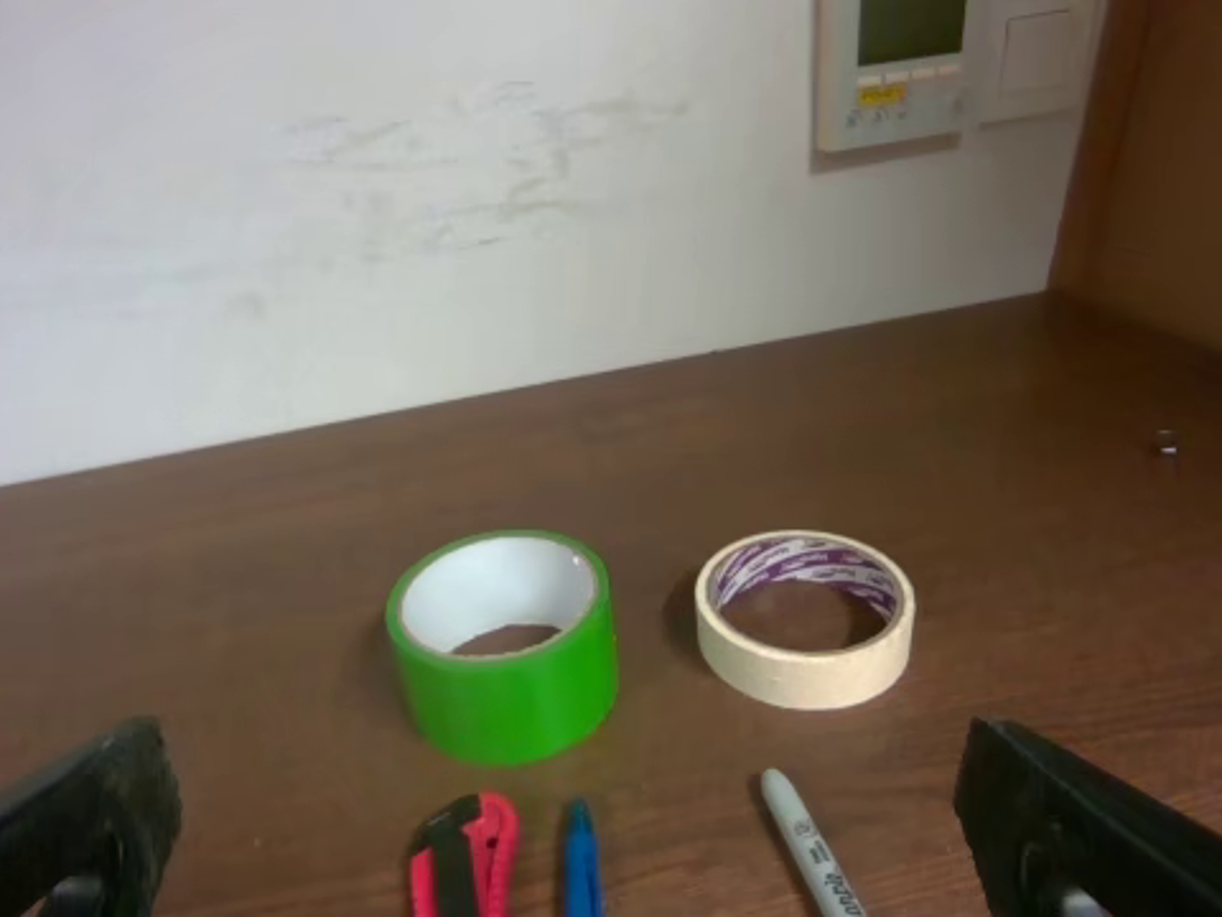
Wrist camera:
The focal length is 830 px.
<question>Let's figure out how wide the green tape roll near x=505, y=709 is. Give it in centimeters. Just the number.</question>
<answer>8.3</answer>
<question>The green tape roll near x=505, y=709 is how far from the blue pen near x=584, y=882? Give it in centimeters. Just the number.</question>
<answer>6.7</answer>
